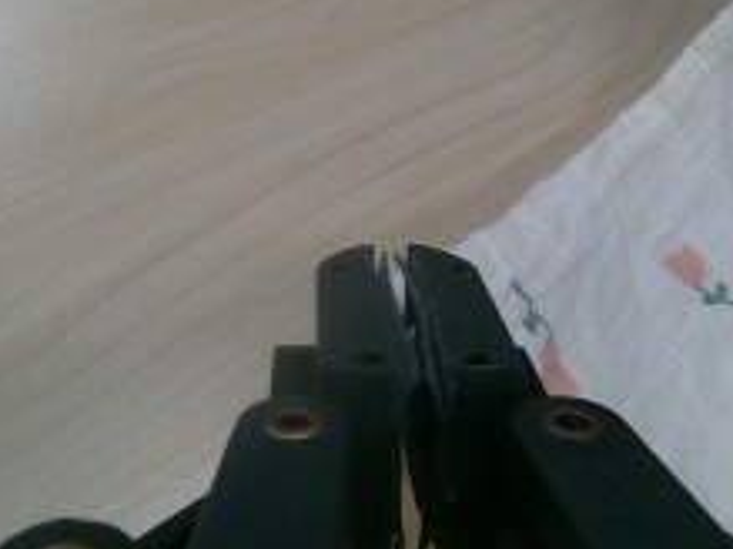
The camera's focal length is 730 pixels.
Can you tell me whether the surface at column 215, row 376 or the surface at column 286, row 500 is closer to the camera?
surface at column 286, row 500
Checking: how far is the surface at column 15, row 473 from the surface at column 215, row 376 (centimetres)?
4.6
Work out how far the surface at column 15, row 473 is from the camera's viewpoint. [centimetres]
13.9
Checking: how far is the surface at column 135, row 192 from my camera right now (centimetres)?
18.8
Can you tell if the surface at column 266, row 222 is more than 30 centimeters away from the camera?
no
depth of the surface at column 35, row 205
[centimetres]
17.6
